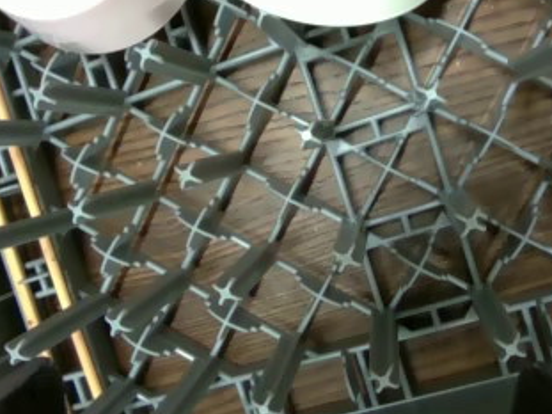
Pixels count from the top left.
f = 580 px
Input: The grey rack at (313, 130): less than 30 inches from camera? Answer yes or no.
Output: Yes.
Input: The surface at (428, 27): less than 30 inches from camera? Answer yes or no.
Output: Yes.
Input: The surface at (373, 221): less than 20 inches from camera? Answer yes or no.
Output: Yes.
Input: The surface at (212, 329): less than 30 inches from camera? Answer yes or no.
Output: Yes.
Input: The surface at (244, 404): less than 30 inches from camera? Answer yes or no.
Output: Yes.
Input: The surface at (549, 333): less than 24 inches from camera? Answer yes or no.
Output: Yes.
